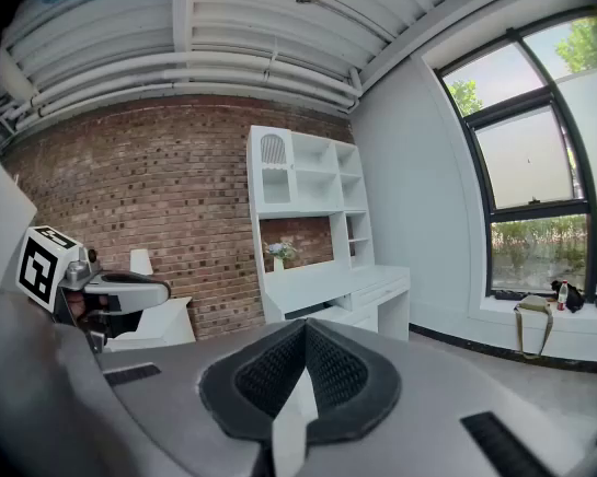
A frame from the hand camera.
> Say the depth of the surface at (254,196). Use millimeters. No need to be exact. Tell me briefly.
1041mm.
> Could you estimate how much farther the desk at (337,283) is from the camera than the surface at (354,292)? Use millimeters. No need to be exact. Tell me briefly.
The gap is 164mm.
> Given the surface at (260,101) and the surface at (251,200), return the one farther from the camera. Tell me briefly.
Farther: the surface at (260,101)
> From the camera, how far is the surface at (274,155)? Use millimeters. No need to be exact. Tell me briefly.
Depth: 1105mm.
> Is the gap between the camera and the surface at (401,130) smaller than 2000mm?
Yep.
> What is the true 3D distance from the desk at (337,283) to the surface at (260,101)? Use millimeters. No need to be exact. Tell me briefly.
Looks like 1894mm.
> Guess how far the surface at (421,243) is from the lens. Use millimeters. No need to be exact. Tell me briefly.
Estimated at 1254mm.
